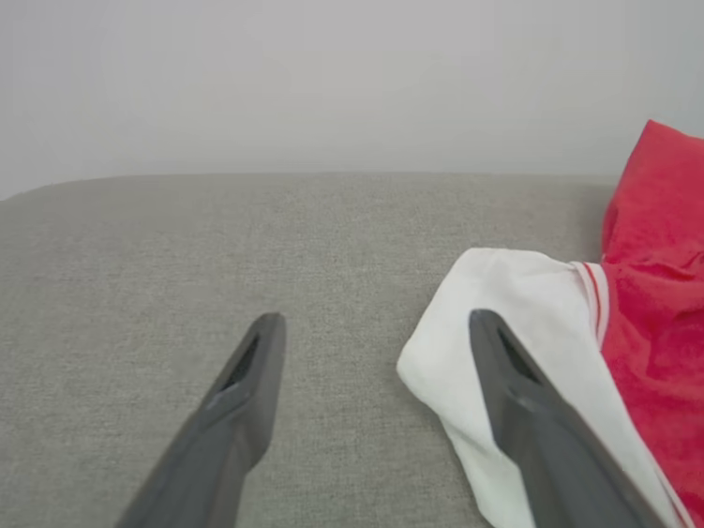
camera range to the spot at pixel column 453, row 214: 31.1 cm
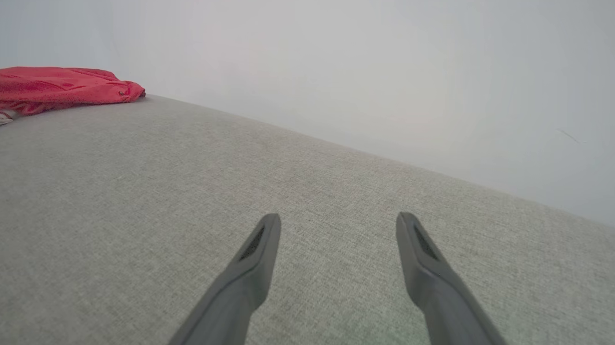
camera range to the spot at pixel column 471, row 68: 32.0 cm
